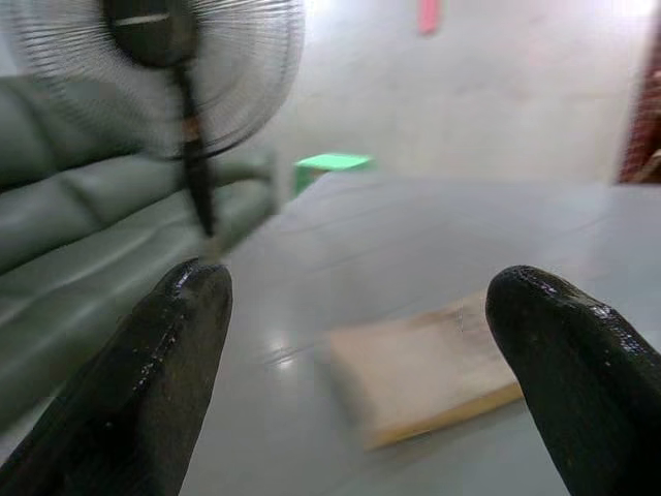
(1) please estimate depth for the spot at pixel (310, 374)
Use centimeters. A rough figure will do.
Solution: I'd estimate 29 cm.
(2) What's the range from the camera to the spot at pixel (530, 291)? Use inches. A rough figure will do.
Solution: 3 in or so.
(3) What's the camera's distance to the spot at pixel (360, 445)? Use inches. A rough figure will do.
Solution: That's 9 in.
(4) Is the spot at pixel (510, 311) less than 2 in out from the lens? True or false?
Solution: false
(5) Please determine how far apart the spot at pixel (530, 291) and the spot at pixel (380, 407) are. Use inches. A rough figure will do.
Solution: Roughly 8 in.
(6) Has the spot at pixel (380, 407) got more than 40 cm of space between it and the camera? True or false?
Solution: false
